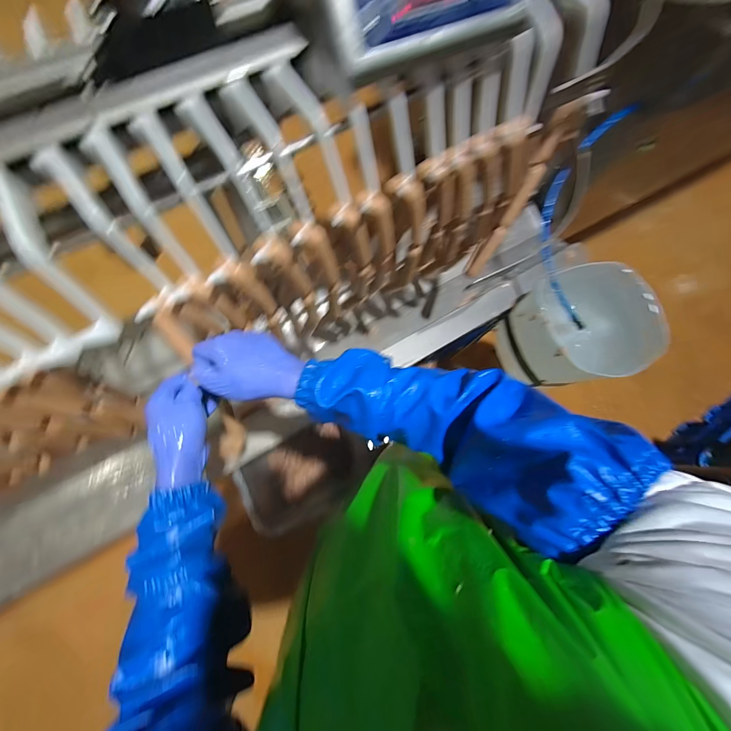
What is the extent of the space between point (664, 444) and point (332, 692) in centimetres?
179.8

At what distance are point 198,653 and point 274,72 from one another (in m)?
0.609

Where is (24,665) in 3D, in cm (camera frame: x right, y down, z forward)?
(-121.8, 107.4, 117.7)

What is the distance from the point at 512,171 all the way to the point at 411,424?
0.439m

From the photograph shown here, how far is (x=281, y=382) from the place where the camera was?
0.365 m

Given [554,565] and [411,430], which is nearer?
[554,565]

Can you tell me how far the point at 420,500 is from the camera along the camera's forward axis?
360 mm

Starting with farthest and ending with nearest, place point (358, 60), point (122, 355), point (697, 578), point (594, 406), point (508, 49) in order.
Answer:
point (594, 406), point (122, 355), point (508, 49), point (358, 60), point (697, 578)

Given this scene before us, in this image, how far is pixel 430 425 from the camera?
34.5 centimetres

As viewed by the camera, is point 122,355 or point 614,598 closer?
point 614,598

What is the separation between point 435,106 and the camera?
0.414 m

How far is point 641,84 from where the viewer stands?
2.321 ft

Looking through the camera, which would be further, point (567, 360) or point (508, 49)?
point (567, 360)

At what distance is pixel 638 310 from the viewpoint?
854mm

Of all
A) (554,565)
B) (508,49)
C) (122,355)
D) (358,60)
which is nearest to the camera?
(554,565)

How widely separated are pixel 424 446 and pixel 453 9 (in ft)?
1.462

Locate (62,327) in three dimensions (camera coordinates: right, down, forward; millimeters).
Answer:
(-344, -43, 370)

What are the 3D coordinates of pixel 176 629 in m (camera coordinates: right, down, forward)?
(-0.182, 0.253, 0.319)

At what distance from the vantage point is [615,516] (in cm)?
21.6

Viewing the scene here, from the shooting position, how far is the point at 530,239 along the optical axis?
3.492 feet

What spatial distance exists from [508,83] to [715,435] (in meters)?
1.682

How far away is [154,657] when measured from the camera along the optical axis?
30.6cm

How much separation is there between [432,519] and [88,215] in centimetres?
44.7
